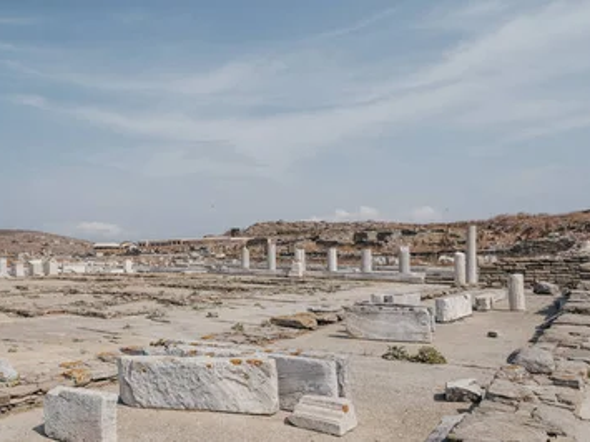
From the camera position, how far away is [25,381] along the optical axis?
5844 millimetres

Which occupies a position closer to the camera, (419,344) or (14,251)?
(419,344)

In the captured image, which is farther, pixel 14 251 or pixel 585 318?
pixel 14 251

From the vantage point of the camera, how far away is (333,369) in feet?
17.3

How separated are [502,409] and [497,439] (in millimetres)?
830

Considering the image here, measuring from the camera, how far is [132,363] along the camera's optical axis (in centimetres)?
546

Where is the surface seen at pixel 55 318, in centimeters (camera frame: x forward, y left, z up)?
(1290, 544, -221)

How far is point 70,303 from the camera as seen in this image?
1567 cm

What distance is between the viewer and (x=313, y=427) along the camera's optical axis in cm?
478

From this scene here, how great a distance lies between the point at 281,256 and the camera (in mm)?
41291

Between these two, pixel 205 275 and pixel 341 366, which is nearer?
pixel 341 366

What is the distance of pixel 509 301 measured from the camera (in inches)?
515

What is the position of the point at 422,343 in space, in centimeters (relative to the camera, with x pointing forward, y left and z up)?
(904, -195, -188)

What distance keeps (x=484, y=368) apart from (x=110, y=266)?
29.9m

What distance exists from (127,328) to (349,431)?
7.21 meters

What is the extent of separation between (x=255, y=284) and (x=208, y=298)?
5.74 meters

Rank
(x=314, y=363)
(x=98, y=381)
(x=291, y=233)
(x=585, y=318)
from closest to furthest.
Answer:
1. (x=314, y=363)
2. (x=98, y=381)
3. (x=585, y=318)
4. (x=291, y=233)

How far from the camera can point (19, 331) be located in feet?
35.2

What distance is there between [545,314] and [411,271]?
41.1 ft

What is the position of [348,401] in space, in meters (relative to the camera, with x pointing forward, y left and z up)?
(4.97, -0.45, -1.54)

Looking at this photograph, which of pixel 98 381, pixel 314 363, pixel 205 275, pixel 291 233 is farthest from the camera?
pixel 291 233

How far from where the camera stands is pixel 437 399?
5.72 meters

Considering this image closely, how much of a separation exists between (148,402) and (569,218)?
45.6 meters
